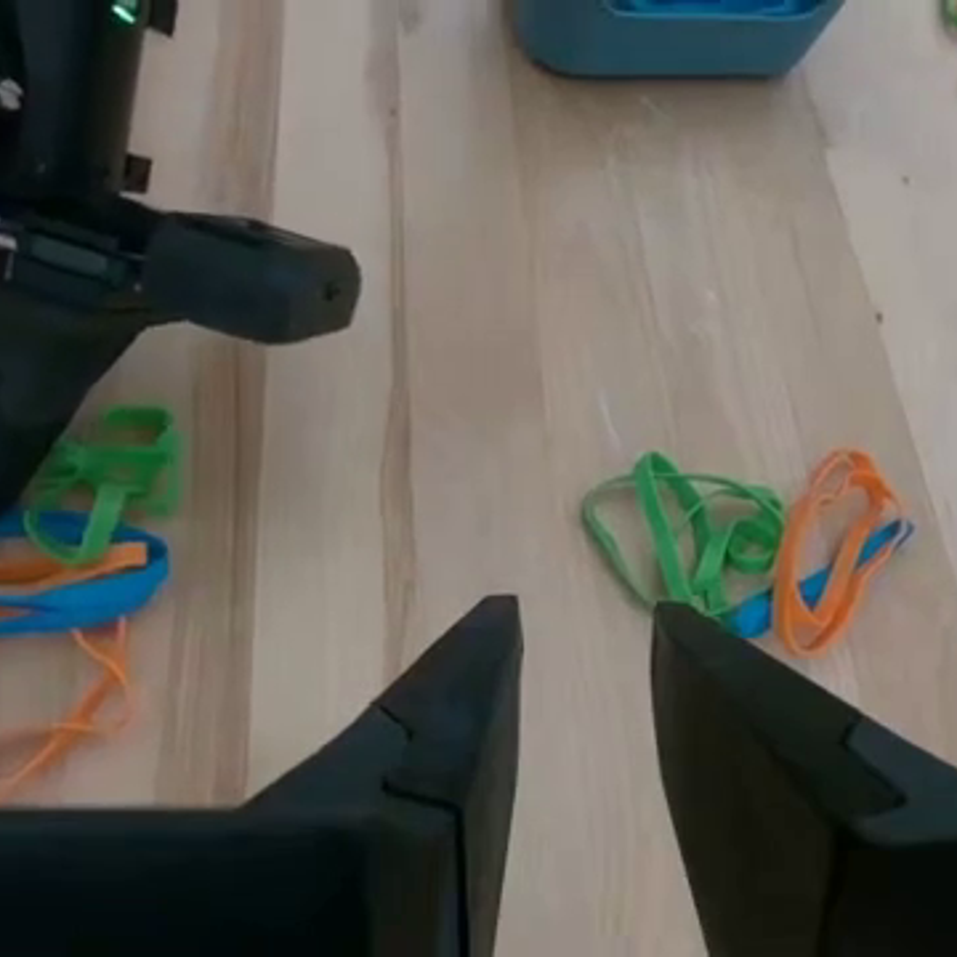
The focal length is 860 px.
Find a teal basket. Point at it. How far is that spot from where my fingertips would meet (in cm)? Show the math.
Where the fingertips would meet: pixel (594, 628), depth: about 10.9 cm
Teal basket: pixel (599, 41), depth: about 34.8 cm
Ahead = object depth - fingertip depth = 34.8 - 10.9 = 23.9 cm
Right of the fingertips: about 2.5 cm
Down from the fingertips: about -19.7 cm
Total distance = sqrt(ahead^2 + right^2 + down^2) = sqrt(23.9^2 + 2.5^2 + (-19.7)^2) = 31.1 cm
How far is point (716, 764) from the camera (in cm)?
8.1
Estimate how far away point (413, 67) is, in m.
0.356
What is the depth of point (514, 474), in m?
0.283
